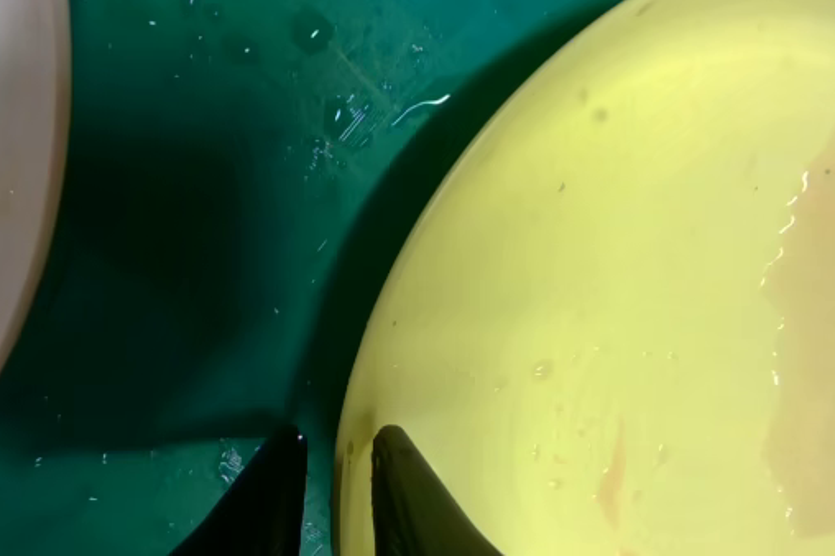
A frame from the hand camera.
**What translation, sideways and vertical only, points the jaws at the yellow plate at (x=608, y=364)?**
It needs 55 mm to the right and 7 mm up.

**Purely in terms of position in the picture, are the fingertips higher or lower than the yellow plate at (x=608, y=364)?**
In the picture, the fingertips appear lower than the yellow plate at (x=608, y=364).

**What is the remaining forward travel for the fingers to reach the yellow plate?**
16 mm forward.

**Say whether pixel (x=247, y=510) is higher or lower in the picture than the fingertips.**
Pixel (x=247, y=510) is lower in the picture.

